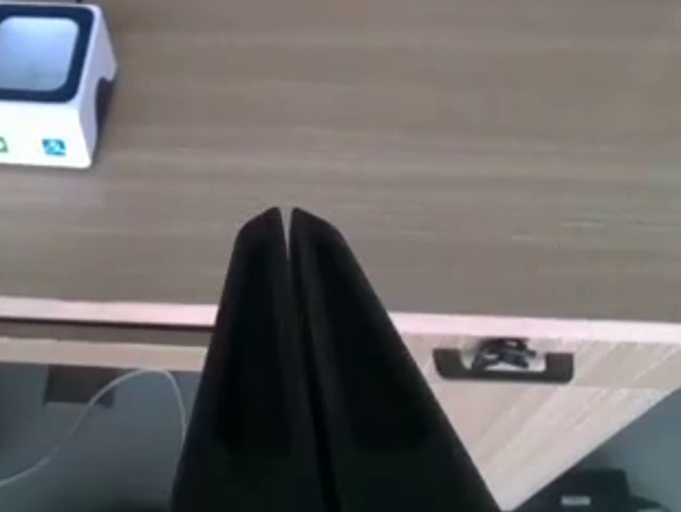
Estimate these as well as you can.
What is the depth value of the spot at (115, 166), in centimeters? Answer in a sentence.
The camera is separated from the spot at (115, 166) by 52.9 centimetres.

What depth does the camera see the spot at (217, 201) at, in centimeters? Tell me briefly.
The spot at (217, 201) sits 52.0 centimetres from the camera.

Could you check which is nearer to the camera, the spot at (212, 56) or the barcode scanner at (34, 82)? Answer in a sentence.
In the comparison between the spot at (212, 56) and the barcode scanner at (34, 82), the closer to the camera is the barcode scanner at (34, 82).

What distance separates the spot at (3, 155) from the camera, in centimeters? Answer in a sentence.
The spot at (3, 155) appears at a camera distance of 50.8 centimetres.

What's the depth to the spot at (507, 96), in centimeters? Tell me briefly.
The depth at the spot at (507, 96) is 60.4 centimetres.

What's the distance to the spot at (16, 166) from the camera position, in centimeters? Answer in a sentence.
Seen from the camera, the spot at (16, 166) lies at a depth of 52.0 centimetres.

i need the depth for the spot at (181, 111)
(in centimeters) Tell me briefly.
The spot at (181, 111) is at a depth of 56.5 centimetres.

